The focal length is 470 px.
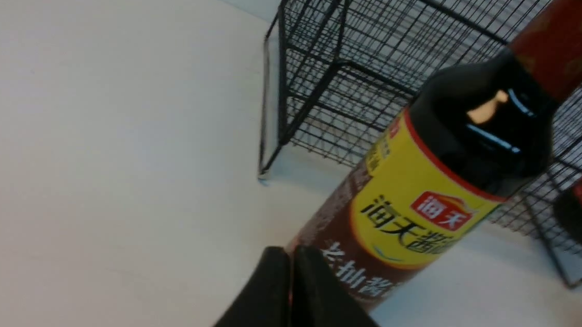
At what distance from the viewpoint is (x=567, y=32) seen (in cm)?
17.1

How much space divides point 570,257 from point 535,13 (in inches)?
11.64

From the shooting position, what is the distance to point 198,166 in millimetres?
337

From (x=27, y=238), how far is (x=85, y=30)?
0.692 ft

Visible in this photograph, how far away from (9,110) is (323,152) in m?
0.25

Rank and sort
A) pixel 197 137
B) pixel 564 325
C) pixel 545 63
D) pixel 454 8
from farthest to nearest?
pixel 454 8 → pixel 564 325 → pixel 197 137 → pixel 545 63

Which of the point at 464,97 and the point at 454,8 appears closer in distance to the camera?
the point at 464,97

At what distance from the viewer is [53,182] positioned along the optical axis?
269 millimetres

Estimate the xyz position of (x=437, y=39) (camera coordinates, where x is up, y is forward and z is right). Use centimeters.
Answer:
(15.7, 59.4, 18.4)

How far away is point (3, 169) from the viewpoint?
25.9 centimetres

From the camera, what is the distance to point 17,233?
0.24 m

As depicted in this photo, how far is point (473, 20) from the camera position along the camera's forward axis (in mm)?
579

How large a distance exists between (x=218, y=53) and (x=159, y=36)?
0.193 ft

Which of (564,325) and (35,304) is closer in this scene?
(35,304)

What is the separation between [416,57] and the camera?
612 mm

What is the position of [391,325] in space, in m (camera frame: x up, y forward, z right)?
(-0.113, 0.327, 0.070)

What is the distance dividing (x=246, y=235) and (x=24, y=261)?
0.433ft

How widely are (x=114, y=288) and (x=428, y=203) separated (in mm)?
164

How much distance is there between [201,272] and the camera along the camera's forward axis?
0.28m

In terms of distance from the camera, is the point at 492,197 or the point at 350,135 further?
the point at 350,135

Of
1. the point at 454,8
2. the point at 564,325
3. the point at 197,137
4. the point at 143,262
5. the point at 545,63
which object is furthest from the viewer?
the point at 454,8

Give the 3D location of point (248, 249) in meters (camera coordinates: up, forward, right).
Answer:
(-0.057, 0.307, -0.028)

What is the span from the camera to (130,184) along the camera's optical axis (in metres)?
0.29
